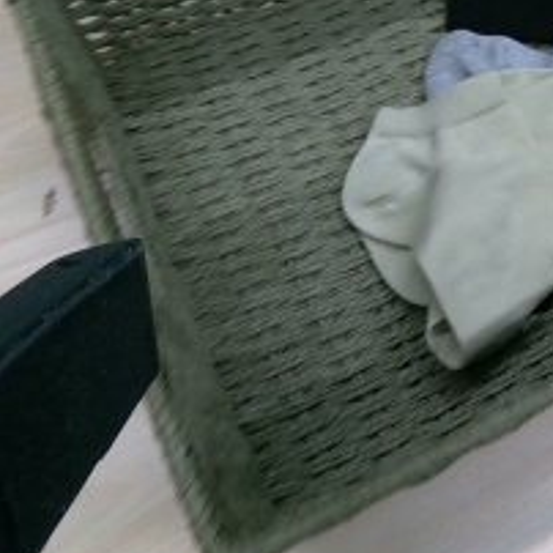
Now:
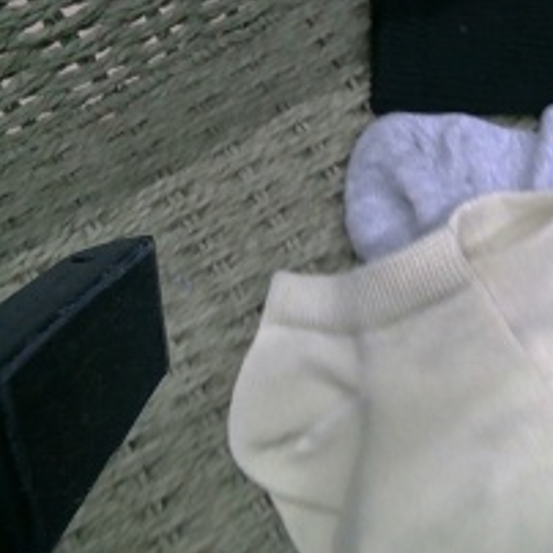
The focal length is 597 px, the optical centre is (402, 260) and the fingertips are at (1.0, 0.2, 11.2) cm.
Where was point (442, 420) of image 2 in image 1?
[483, 174]
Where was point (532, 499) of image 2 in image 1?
[534, 229]
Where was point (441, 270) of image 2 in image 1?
[491, 92]
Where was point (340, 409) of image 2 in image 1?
[417, 182]
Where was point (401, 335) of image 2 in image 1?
[461, 132]
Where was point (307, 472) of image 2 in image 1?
[392, 223]
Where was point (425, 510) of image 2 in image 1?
[470, 218]
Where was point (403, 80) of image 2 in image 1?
[469, 11]
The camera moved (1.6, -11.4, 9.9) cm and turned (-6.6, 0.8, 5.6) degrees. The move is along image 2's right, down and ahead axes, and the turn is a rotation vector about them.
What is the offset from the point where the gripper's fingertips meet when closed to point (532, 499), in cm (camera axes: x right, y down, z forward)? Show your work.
Same point in image 1: (534, 229)
Lens distortion: small
With the camera's turn undone = (534, 229) rotated by (6.6, -0.8, -5.6) degrees = (520, 147)
Disparity in y = 147 - 499 = -352 px
Pixels from centre = 147 - 260 = -113 px
Depth = (focal length * move down - pixels from centre * move ahead) / disparity = (597 * (-11.4) - (-113) * 9.9) / (-352) = (-6805.8 - (-1118.7)) / (-352) = -5687.1 / (-352) = 16.2 cm
Right of the camera = (x - centre x) * depth / focal length = (532 - 402) * 16.2 / 597 = 3.5 cm
Down from the camera = (y - centre y) * depth / focal length = (499 - 260) * 16.2 / 597 = 6.5 cm
Offset = (right, down, depth) - fingertips = (3.5, 6.5, 16.2) - (1.0, 0.2, 11.2) = (2.5, 6.3, 5.0) cm
Would the fingertips close on that exact spot? no
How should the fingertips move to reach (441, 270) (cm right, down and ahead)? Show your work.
Same point in image 1: (491, 92)
Lens distortion: small
With the camera's turn undone = (491, 92) rotated by (6.6, -0.8, -5.6) degrees = (465, 7)
Disparity in y = 7 - 270 = -263 px
Pixels from centre = 7 - 260 = -253 px
Depth = (focal length * move down - pixels from centre * move ahead) / disparity = (597 * (-11.4) - (-253) * 9.9) / (-263) = (-6805.8 - (-2504.7)) / (-263) = -4301.1 / (-263) = 16.4 cm
Right of the camera = (x - centre x) * depth / focal length = (441 - 402) * 16.4 / 597 = 1.1 cm
Down from the camera = (y - centre y) * depth / focal length = (270 - 260) * 16.4 / 597 = 0.3 cm
Offset = (right, down, depth) - fingertips = (1.1, 0.3, 16.4) - (1.0, 0.2, 11.2) = (0.1, 0.1, 5.2) cm
Would the fingertips close on that exact spot? no
